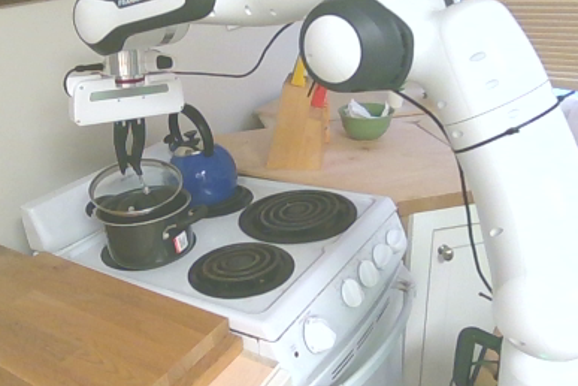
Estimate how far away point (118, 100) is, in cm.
100.4
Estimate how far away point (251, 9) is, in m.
0.729
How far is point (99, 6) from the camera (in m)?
0.812
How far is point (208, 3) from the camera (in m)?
0.728
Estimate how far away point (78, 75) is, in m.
0.973
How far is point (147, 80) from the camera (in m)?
1.013
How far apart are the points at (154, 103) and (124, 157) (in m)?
0.108
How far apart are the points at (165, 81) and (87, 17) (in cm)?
23.0
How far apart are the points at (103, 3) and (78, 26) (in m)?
0.058
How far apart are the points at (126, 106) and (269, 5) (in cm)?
38.6
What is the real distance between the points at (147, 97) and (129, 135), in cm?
7.2
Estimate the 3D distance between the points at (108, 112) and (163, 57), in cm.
13.1
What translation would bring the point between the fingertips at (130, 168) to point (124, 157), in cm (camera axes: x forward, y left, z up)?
-2.4, 0.6, 1.7
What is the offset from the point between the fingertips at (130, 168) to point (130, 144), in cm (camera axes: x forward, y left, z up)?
-1.2, -0.2, 4.2
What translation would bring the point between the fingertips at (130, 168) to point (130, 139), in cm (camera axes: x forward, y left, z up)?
-1.7, -0.3, 4.9
